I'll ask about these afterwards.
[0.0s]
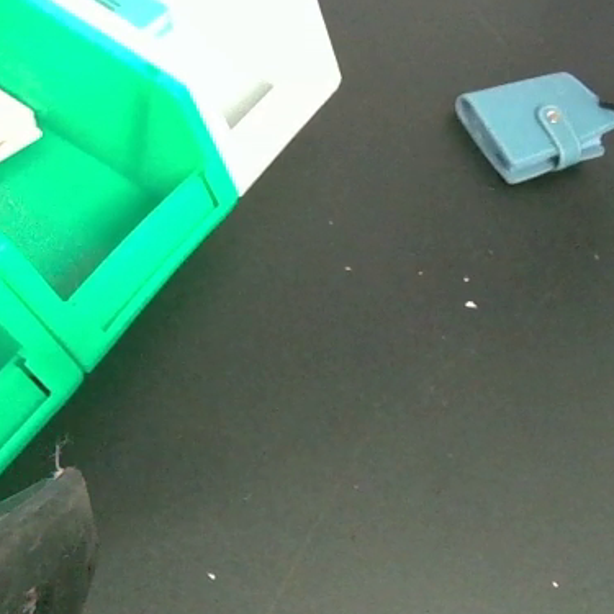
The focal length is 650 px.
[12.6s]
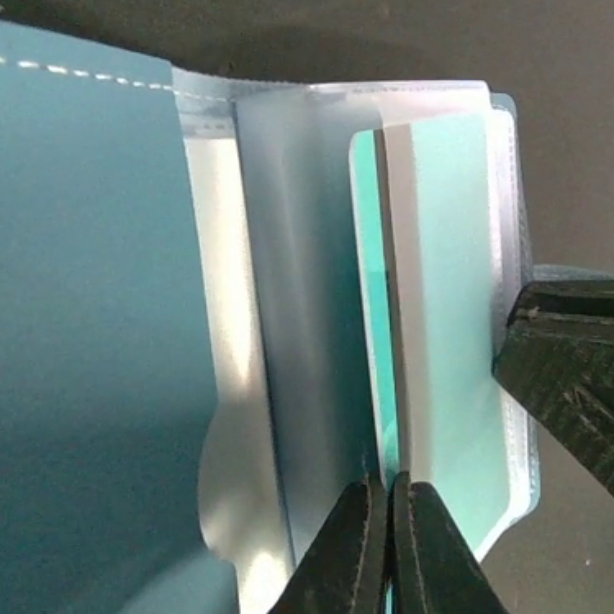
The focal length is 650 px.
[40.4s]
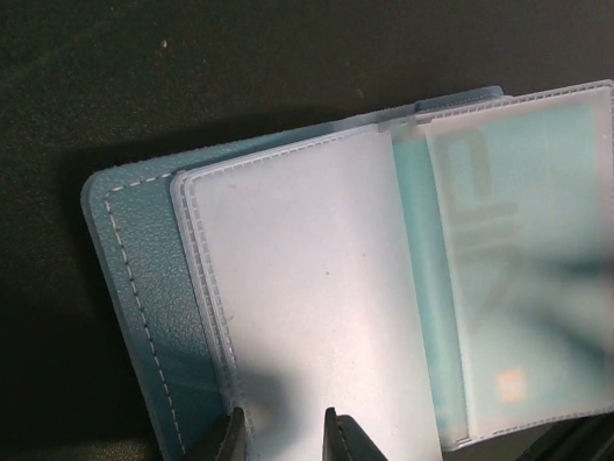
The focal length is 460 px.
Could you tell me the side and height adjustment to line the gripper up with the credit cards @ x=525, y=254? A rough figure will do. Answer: 0.07 m to the right and 0.02 m up
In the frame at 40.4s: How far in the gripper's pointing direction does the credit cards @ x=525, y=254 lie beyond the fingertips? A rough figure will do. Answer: 0.05 m
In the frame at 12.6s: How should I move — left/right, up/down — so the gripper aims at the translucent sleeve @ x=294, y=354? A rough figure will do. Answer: 0.01 m to the left and 0.02 m up
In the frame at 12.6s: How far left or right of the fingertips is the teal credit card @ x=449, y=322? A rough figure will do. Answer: 0.01 m to the right
